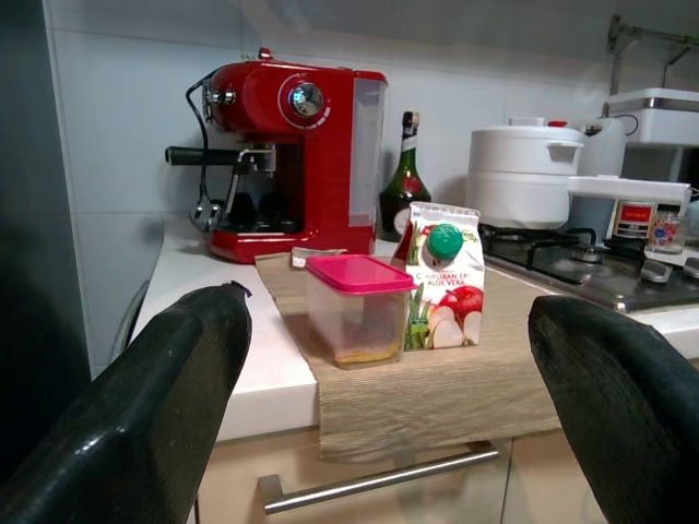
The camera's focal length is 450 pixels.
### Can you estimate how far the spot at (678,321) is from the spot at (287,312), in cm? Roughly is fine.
43 cm

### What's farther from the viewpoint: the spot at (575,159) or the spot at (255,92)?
the spot at (575,159)

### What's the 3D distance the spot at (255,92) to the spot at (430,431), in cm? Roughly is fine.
46 cm

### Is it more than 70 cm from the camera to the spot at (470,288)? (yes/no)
no

